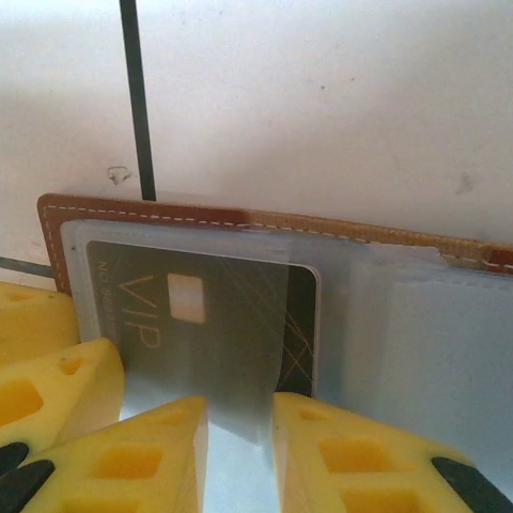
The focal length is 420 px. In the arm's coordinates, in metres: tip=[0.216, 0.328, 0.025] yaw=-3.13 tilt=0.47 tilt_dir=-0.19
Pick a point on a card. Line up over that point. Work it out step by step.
Card: at (238, 406)
Spot straight below the gripper: (246, 405)
Gap right in the picture ≈ -0.002 m
Gap up in the picture ≈ -0.002 m
Picture right, in the arm's axes = (cos(yaw), sin(yaw)) = (cos(-3.13), sin(-3.13)) = (-1.000, -0.012)
Picture up, in the arm's axes = (-sin(yaw), cos(yaw)) = (0.012, -1.000)
Move = gap right × picture right + gap up × picture up = -0.002 × (-1.000, -0.012) + (-0.002) × (0.012, -1.000) = (0.002, 0.002) m
New position = tip + move = (0.216, 0.328) + (0.002, 0.002) = (0.218, 0.330) m
Distance to move = √(0.002² + 0.002²) = 0.003 m
Lined up to begin with (within 0.02 m)? 0.003 < 0.02, so yes
